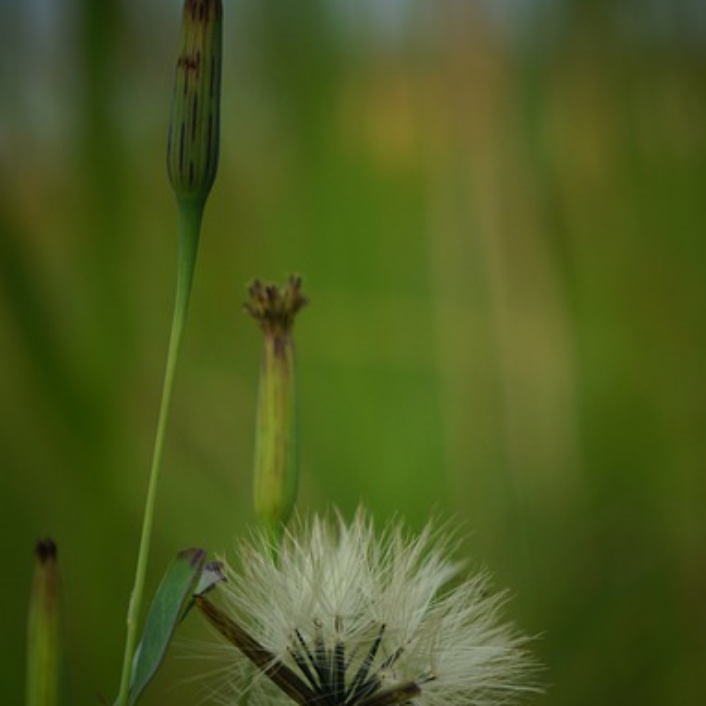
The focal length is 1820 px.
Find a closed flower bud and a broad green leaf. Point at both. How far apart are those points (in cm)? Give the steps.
Closed flower bud: pixel (200, 43), depth ≈ 14.7 cm
Broad green leaf: pixel (165, 616), depth ≈ 14.5 cm
Difference in the image plane ≈ 4.6 cm
Depth difference = 14.7 - 14.5 = 0.2 cm
Straight-line distance = √(difference in the image plane² + depth difference²) = √(4.6² + 0.2²) = 4.6 cm
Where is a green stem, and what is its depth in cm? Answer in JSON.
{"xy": [146, 533], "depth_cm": 14.2}
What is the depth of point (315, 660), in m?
0.154
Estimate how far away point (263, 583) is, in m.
0.161
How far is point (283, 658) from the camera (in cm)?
15.2
